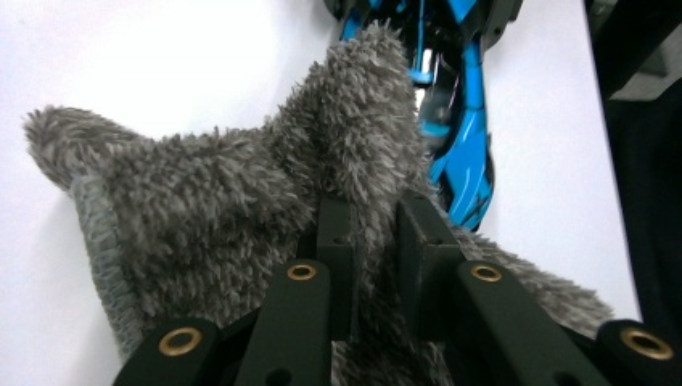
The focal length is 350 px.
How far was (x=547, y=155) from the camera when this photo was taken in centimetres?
15.8

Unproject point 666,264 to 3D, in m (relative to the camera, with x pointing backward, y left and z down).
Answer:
(-0.208, -0.197, 0.043)

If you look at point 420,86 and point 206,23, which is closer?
point 420,86

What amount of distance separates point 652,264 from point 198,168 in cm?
25.9

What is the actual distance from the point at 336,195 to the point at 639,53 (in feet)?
1.59

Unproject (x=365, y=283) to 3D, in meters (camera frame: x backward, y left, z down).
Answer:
(-0.091, -0.007, 0.024)

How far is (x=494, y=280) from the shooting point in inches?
2.61

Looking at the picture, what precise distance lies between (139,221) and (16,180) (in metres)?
0.09

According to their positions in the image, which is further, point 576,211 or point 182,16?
point 182,16

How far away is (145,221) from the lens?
3.50 inches

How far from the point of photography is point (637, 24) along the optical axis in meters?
0.37

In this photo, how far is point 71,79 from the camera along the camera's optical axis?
155 millimetres

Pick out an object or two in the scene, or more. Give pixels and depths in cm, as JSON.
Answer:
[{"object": "grey fluffy cloth", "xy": [242, 193], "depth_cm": 9.6}, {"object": "car", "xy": [459, 121], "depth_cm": 13.7}]

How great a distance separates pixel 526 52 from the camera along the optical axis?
0.18 metres

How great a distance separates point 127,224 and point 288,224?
41mm

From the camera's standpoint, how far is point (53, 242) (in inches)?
4.95

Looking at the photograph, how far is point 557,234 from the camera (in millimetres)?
143

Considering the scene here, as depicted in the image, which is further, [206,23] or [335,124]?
[206,23]
